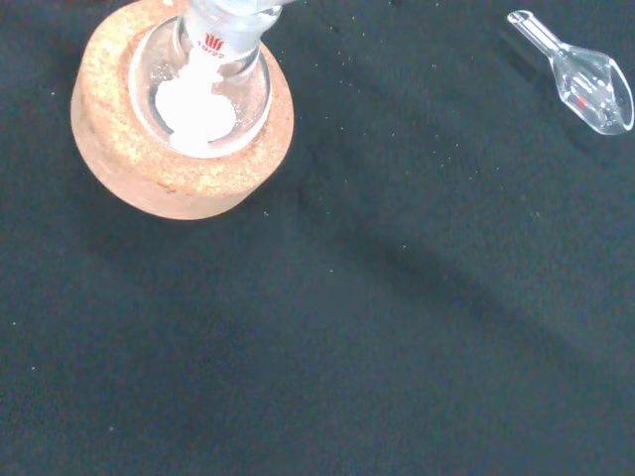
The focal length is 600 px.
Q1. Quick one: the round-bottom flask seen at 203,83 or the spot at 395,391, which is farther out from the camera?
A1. the spot at 395,391

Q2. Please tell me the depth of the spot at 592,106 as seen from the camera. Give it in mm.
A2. 386 mm

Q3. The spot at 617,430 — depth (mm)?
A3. 328 mm

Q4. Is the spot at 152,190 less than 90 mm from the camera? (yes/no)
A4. no

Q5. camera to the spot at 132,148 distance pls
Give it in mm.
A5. 204 mm

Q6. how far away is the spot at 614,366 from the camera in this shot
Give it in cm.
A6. 34.1 cm

